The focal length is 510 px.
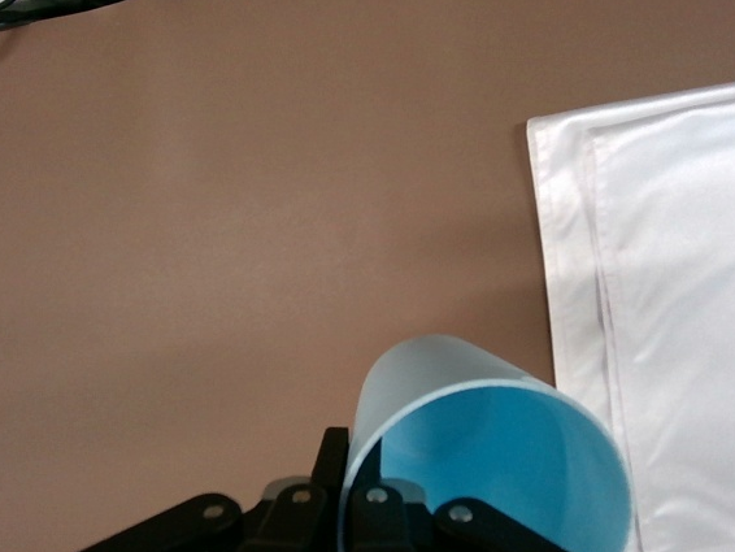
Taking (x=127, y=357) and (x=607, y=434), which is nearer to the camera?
(x=607, y=434)

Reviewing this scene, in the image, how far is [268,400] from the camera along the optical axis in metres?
0.431

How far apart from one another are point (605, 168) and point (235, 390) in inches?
13.98

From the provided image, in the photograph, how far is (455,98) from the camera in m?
0.404

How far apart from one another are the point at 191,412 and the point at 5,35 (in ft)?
1.171

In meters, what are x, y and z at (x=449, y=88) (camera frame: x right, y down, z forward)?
(0.067, -0.150, 0.404)

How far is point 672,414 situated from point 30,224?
0.565m

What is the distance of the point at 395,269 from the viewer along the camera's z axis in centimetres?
41.5

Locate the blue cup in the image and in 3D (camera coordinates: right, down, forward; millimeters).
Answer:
(483, 463), at (47, 75, 200)

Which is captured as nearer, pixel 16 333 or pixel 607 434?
pixel 607 434

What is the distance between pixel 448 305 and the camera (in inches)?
16.26

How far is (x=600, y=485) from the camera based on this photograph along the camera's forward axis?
0.141m

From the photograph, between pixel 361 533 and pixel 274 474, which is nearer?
pixel 361 533

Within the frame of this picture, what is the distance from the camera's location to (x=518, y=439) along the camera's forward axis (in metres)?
0.191

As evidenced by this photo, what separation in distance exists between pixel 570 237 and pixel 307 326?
0.228 metres

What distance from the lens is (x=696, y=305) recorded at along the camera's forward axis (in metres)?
0.393

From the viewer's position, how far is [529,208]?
403 millimetres

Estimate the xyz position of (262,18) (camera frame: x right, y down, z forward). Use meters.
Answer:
(-0.085, -0.211, 0.415)
